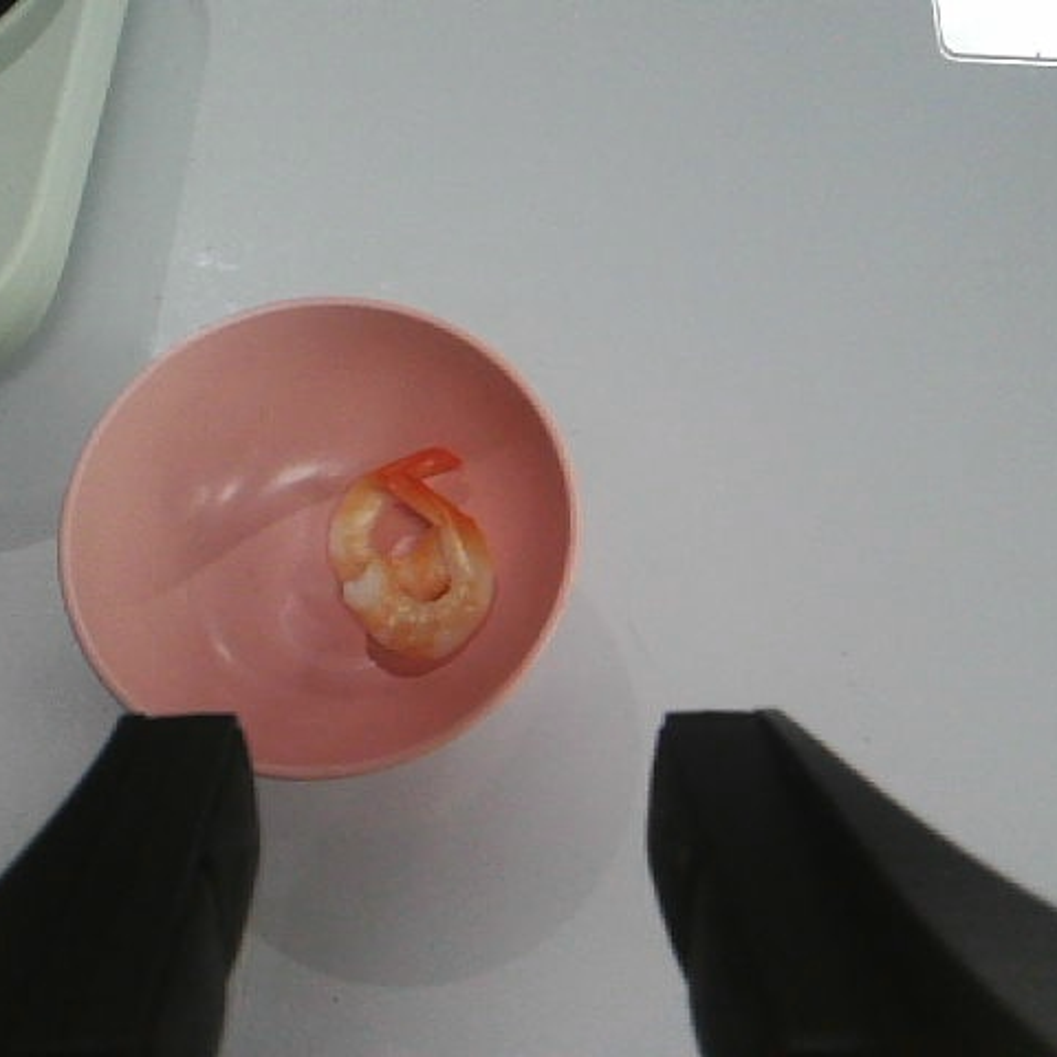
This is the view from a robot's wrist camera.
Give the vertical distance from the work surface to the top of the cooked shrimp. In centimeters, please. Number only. 2.4
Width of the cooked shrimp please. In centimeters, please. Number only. 4.4
